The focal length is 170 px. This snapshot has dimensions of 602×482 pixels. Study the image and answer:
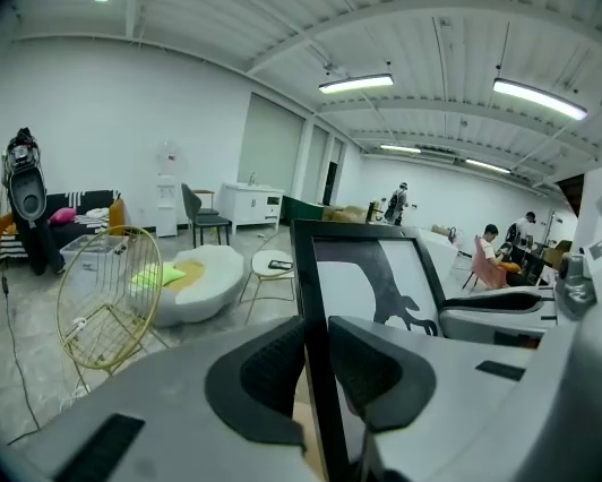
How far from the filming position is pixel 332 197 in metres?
5.292

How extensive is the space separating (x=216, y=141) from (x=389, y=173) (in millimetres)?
4919

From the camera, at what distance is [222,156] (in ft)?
8.239

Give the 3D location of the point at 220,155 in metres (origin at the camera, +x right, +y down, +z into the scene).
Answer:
(-1.333, -1.380, 2.480)

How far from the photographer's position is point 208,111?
2057 mm

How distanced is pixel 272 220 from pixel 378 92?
10.019ft

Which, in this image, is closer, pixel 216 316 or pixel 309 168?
pixel 216 316

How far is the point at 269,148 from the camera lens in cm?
324.8

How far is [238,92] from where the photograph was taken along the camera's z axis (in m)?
2.218

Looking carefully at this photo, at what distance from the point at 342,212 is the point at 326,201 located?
130.3 cm

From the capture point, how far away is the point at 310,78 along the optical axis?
226.0 cm

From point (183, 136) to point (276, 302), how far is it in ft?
8.442

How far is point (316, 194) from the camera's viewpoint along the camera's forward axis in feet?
15.766

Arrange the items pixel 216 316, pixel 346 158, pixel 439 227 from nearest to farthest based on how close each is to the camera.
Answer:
pixel 216 316 < pixel 439 227 < pixel 346 158

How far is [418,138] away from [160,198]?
212.58 inches

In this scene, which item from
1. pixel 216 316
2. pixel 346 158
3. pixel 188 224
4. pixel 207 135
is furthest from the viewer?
pixel 346 158

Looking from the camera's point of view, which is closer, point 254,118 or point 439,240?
point 439,240

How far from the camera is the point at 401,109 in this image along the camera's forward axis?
2.219 m

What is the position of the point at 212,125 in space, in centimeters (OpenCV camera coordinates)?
(-140.0, -177.8, 218.4)

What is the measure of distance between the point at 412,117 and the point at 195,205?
4165 millimetres

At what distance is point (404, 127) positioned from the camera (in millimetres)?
3208

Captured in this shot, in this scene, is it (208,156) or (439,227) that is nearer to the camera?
(208,156)

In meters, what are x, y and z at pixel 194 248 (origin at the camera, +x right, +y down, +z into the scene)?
(-1.331, 0.098, 1.958)
